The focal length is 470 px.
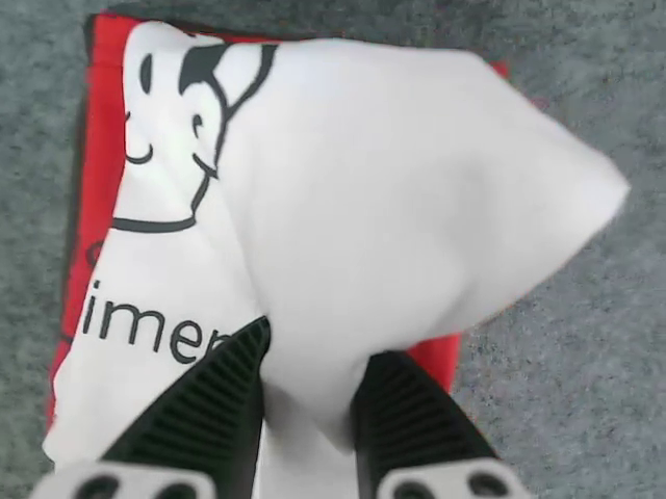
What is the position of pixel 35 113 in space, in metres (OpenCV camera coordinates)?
(-0.123, -0.054, 0.188)

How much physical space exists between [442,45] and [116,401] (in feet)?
0.64

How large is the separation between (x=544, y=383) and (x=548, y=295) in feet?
0.15

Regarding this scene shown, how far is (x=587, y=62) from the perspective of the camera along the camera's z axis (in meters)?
0.22

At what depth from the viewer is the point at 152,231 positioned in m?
0.15

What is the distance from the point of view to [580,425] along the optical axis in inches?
10.01

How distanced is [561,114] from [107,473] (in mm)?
231

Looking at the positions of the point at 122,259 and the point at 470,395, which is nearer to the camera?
the point at 122,259

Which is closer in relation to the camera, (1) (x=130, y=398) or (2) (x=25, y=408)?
(1) (x=130, y=398)

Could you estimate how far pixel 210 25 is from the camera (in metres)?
0.20

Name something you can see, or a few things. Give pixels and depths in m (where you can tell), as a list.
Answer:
- white printed shirt (395,187)
- flat red shirt (101,156): 0.166 m

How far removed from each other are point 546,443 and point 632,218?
0.13m

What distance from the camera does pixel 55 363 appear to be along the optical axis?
0.17 metres

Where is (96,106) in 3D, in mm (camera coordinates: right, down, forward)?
(-85, -50, 163)

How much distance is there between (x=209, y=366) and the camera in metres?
0.10

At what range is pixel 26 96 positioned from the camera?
0.19 metres

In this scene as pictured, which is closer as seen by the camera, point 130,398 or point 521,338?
point 130,398

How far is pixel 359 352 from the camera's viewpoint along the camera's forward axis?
0.391ft
